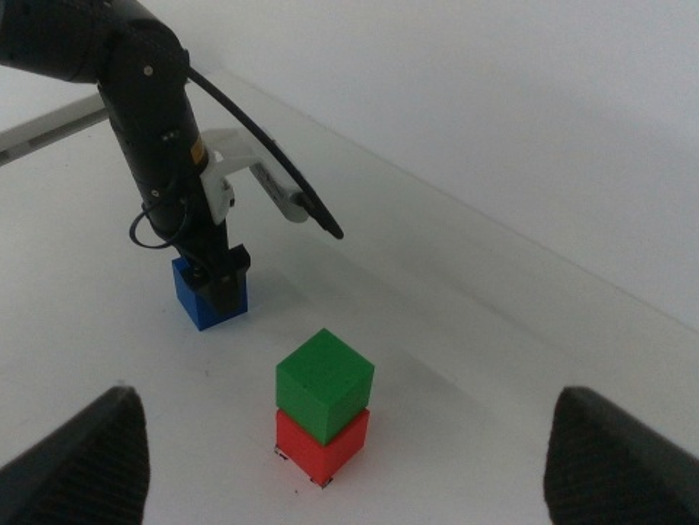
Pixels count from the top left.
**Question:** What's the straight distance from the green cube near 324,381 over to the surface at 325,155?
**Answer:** about 39.9 cm

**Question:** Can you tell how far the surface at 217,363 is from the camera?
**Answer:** about 56.9 cm

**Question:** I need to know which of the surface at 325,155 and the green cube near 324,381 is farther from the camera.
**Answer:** the surface at 325,155

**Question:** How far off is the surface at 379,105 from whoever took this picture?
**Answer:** about 76.5 cm

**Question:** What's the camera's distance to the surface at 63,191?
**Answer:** about 70.5 cm

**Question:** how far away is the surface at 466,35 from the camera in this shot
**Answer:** about 63.6 cm

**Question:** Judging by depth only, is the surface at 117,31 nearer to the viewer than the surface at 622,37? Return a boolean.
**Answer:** true

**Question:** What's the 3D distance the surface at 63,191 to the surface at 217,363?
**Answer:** about 29.1 cm

